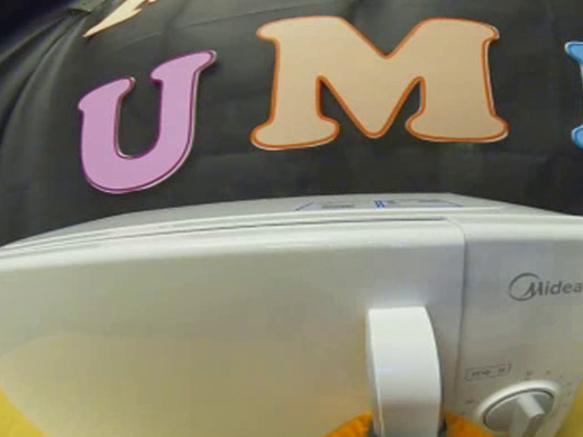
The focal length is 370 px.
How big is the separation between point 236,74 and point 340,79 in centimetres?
15.7

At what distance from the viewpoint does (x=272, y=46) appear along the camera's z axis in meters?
0.495

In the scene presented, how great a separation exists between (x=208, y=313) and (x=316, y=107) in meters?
0.436

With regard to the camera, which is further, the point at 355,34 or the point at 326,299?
the point at 355,34

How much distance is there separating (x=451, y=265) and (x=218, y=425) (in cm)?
13.8

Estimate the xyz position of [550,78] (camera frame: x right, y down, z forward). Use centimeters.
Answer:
(37.0, -28.2, 42.1)

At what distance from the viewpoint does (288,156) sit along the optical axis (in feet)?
1.713

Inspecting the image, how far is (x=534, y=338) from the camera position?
11.4cm

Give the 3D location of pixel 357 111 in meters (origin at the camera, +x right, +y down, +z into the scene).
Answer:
(0.084, -0.177, 0.494)

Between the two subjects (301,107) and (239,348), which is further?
(301,107)

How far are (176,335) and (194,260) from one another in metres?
0.039

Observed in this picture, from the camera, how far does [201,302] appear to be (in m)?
0.131

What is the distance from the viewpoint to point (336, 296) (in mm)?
121

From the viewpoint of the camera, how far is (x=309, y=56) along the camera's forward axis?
49.0 cm

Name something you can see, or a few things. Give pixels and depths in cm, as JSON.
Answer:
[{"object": "white microwave oven", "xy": [276, 347], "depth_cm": 12.9}, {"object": "door handle", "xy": [403, 380], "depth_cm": 9.5}]

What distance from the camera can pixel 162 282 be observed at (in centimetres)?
13.2

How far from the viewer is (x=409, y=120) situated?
1.593 ft
